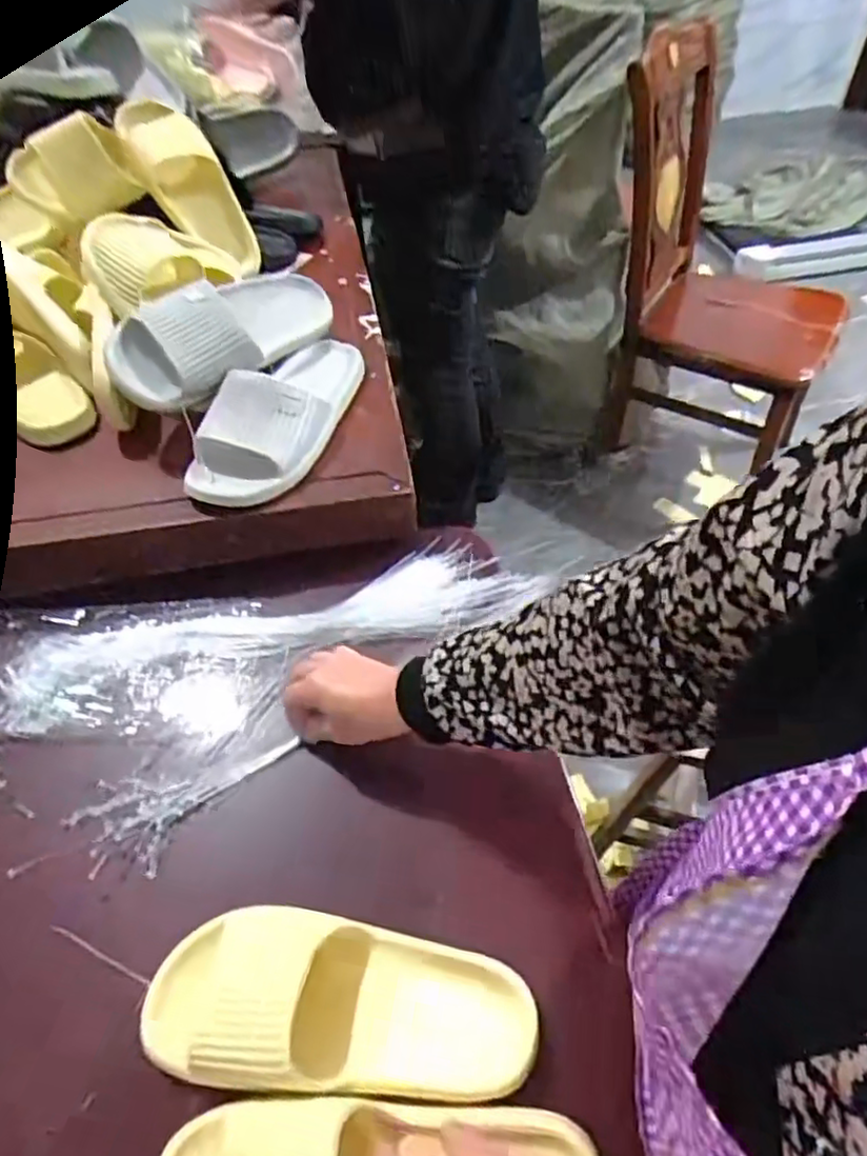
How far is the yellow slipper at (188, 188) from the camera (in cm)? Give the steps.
Opposite edges: (131, 102), (255, 273)
Real size parallel to the image plane ~ 28.4 cm
Size in pixels = sqrt((255 - 131)**2 + (273 - 102)**2) = 211 px
Focal length ~ 700 px
Distance from the camera = focal length * real size / size in pixels = 700 * 28.4 / 211 = 94.2 cm
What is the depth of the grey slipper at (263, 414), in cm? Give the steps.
Opposite edges: (321, 340), (225, 508)
Real size parallel to the image plane ~ 20.1 cm
Size in pixels = sqrt((321 - 225)**2 + (508 - 340)**2) = 193 px
Distance from the camera = focal length * real size / size in pixels = 700 * 20.1 / 193 = 72.9 cm
